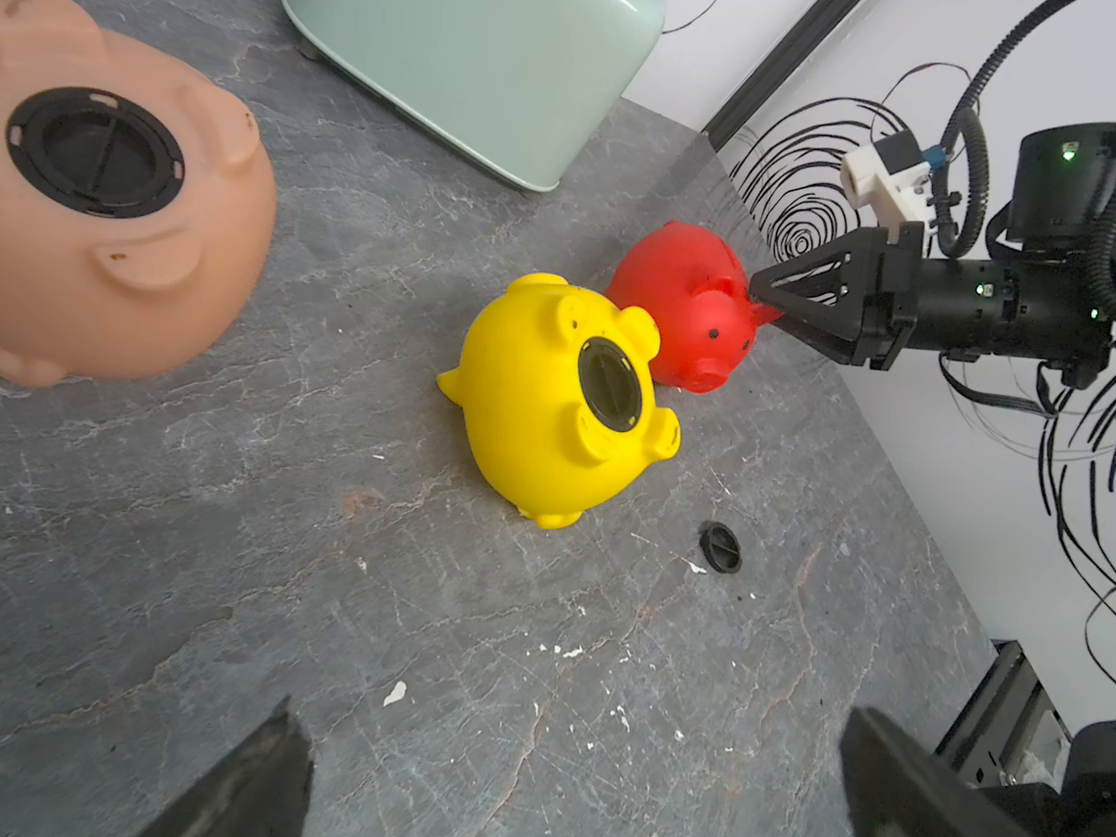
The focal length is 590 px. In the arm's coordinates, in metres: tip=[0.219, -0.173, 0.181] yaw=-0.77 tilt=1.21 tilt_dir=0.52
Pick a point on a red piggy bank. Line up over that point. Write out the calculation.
Red piggy bank: pixel (679, 276)
Where the gripper would land: (271, 810)
Gap right in the image ≈ 0.161 m
Gap up in the image ≈ 0.290 m
Image right, in the arm's axes = (cos(yaw), sin(yaw)) = (cos(-0.77), sin(-0.77)) = (0.718, -0.696)
Image up, in the arm's axes = (-sin(yaw), cos(yaw)) = (0.696, 0.718)
Move = gap right · image right + gap up · image up = 0.161 · (0.718, -0.696) + 0.290 · (0.696, 0.718) = (0.317, 0.096) m
New position = tip + move = (0.219, -0.173) + (0.317, 0.096) = (0.536, -0.077) m
Length of the move = √(0.317² + 0.096²) = 0.331 m
Lined up already (within 0.02 m)? 0.331 ≥ 0.02, so no
